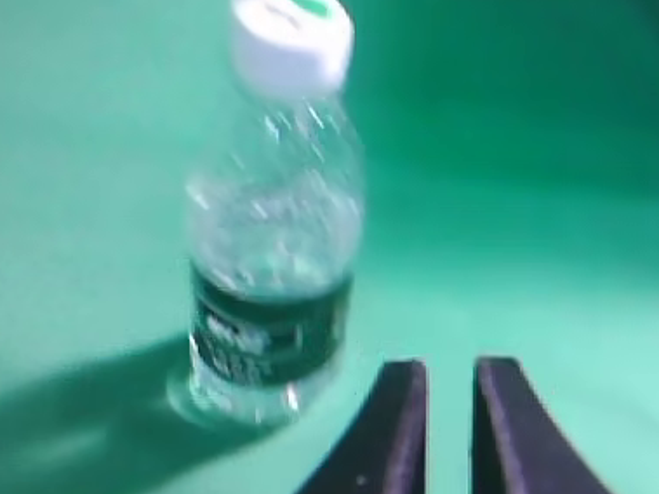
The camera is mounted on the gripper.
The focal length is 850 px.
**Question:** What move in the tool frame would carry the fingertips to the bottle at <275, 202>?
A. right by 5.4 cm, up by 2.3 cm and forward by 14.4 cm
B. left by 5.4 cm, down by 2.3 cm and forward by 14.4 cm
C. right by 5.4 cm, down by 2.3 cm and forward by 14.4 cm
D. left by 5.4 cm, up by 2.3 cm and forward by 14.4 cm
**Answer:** B

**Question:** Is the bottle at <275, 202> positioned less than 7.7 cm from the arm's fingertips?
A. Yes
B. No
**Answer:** B

